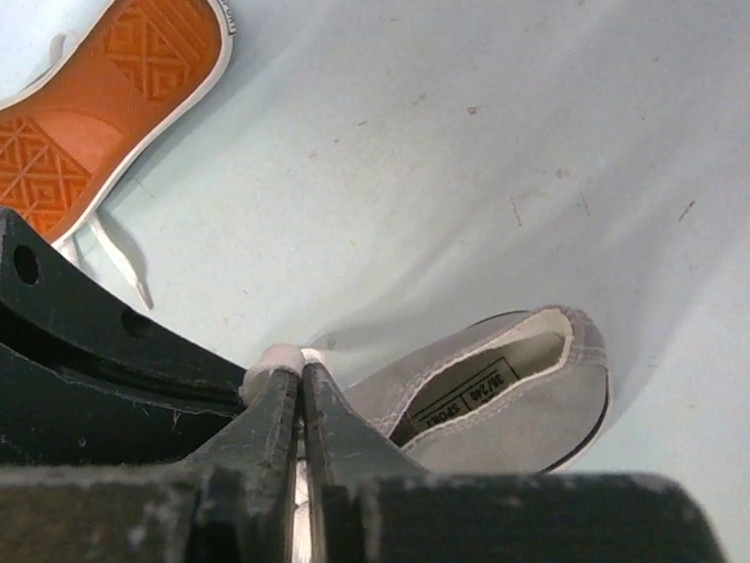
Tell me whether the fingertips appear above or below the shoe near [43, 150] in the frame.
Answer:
below
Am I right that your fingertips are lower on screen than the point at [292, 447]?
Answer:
no
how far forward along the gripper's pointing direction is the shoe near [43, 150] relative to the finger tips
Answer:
194 mm
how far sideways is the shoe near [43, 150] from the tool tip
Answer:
149 mm to the left
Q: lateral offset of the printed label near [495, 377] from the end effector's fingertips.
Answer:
63 mm to the right
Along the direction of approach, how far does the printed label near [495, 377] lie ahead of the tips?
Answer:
14 mm
